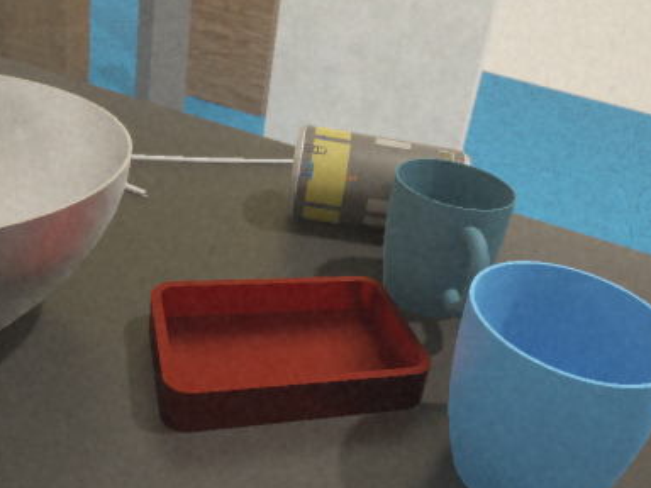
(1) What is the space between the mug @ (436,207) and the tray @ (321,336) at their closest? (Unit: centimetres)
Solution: 1.7 centimetres
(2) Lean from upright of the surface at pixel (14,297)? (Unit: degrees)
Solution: 29°
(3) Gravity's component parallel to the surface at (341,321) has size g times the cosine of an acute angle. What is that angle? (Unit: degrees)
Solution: 90°
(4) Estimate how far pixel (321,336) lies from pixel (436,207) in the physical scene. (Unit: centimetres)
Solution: 9.4 centimetres
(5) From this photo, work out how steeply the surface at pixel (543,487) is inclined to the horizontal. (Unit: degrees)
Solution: 79°
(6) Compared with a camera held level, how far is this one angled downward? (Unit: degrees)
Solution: 28°
